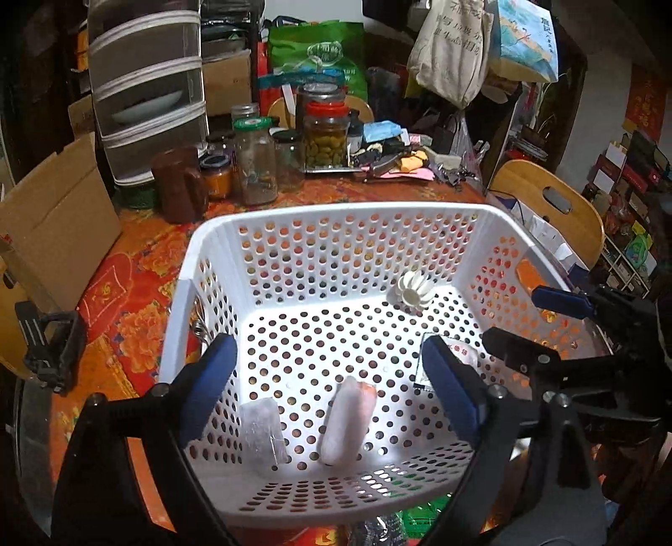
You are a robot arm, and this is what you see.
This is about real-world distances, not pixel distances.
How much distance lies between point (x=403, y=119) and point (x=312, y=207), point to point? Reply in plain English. 0.997 m
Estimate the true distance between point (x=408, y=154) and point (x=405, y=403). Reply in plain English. 0.519 m
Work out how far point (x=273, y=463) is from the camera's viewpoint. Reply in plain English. The camera is 0.165 m from point (x=273, y=463).
